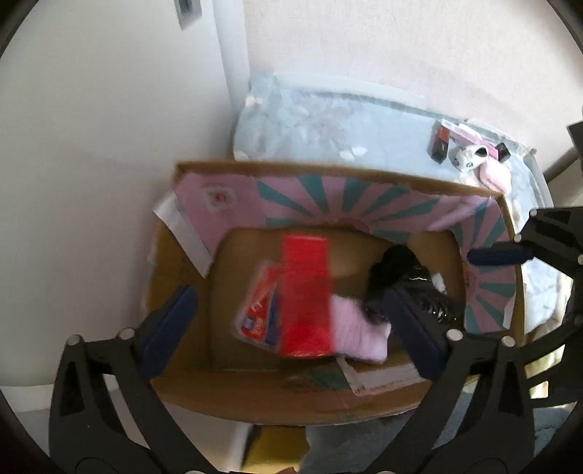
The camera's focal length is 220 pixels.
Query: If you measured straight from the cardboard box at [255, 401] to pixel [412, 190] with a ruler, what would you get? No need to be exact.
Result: Approximately 21 centimetres.
